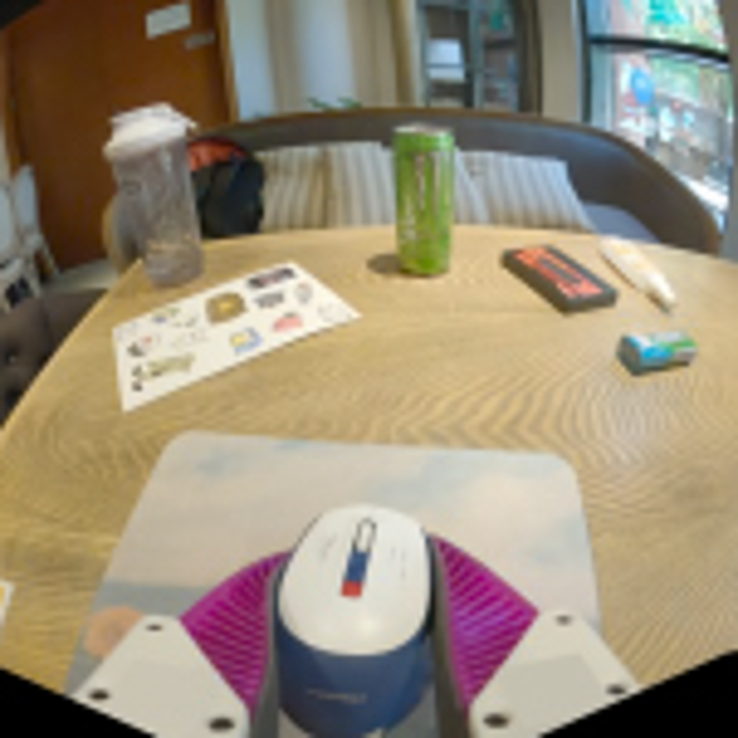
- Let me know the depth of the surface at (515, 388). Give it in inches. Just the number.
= 11.6
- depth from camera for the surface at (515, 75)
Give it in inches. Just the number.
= 84.9
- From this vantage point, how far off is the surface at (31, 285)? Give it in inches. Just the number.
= 87.7
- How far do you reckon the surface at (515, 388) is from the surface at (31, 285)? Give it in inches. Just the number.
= 124.7
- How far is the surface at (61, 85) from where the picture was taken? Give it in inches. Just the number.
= 76.8
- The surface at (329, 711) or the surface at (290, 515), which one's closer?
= surface at (329, 711)
